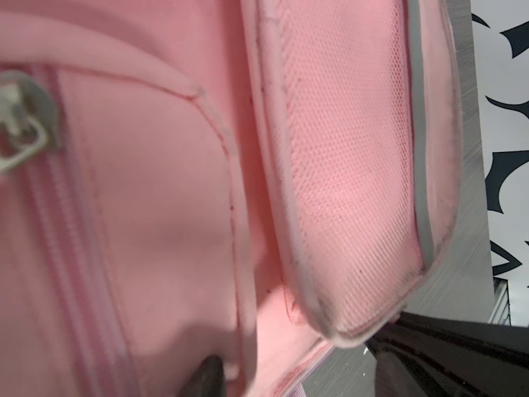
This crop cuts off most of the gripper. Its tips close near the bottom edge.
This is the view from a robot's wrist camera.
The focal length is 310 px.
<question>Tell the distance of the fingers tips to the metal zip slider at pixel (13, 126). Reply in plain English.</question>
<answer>9.0 cm away.</answer>
